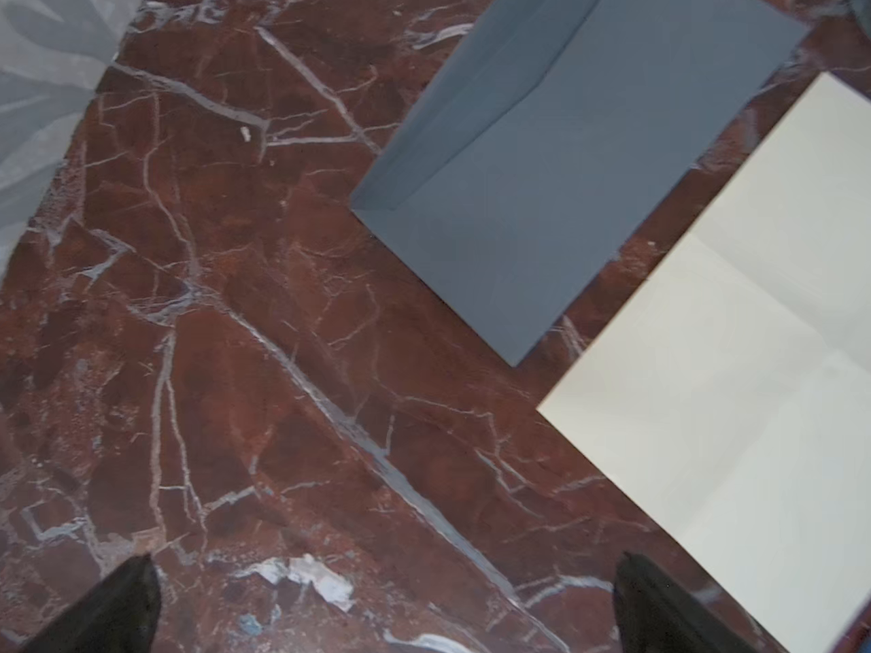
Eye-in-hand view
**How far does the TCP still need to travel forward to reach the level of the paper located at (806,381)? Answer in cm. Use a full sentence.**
Along where the gripper points, the separation between its tips and the paper located at (806,381) is 10.3 cm.

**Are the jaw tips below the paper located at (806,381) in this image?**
Yes.

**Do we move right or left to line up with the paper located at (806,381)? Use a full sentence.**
For alignment with the paper located at (806,381), the direction of travel is right.

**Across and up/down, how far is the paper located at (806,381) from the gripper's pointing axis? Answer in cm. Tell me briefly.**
Go 18.4 cm right and 2.5 cm down.

